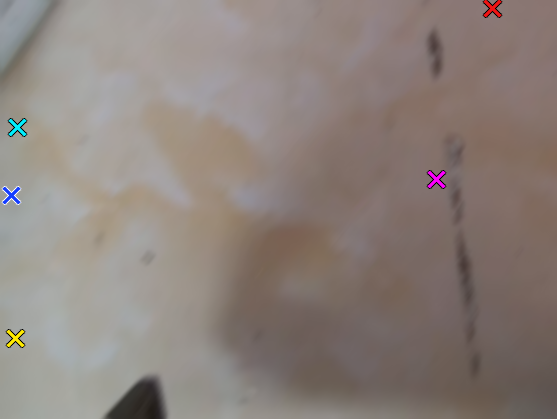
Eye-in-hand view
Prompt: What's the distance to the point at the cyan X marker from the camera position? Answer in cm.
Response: 13.0 cm

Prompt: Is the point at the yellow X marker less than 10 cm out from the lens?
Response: No

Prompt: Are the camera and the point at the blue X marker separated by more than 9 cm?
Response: Yes

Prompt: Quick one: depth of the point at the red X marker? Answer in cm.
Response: 9.4 cm

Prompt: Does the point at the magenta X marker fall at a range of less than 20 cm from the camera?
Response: Yes

